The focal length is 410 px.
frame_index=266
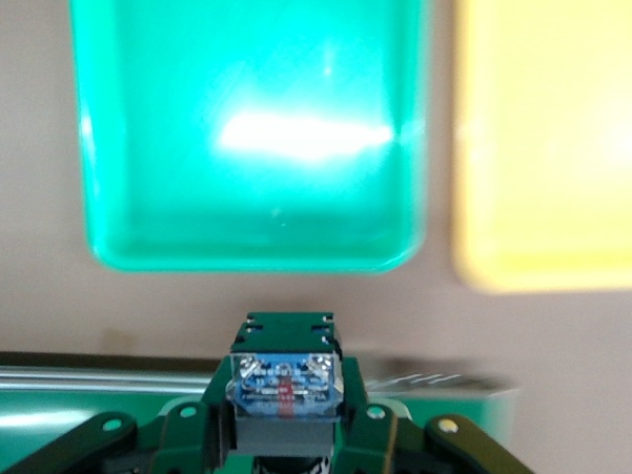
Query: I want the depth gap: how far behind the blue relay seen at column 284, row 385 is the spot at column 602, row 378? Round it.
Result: 0.24 meters.
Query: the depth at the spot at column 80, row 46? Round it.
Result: 0.29 meters.
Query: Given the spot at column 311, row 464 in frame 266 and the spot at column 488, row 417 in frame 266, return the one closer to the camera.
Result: The spot at column 311, row 464 in frame 266.
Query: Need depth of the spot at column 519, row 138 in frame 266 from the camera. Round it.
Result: 0.33 meters.
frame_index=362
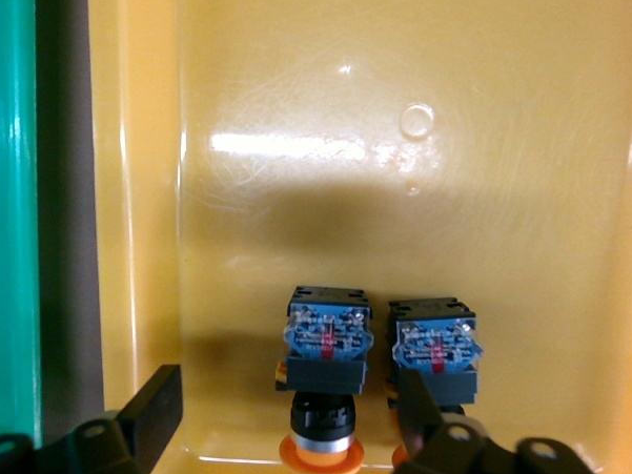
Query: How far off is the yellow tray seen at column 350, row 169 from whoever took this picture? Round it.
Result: 0.18 meters.
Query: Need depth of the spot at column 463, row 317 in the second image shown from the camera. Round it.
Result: 0.17 meters.
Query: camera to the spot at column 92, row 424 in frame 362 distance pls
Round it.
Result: 0.11 meters.
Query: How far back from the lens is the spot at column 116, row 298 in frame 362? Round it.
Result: 0.17 meters.
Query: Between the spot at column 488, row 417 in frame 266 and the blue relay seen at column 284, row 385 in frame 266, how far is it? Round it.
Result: 0.24 meters.
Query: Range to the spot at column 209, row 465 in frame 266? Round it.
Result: 0.11 meters.
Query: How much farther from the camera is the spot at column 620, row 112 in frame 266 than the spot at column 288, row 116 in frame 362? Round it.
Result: 0.14 meters.
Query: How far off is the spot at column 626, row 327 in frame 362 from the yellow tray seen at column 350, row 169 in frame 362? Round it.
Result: 0.15 meters.
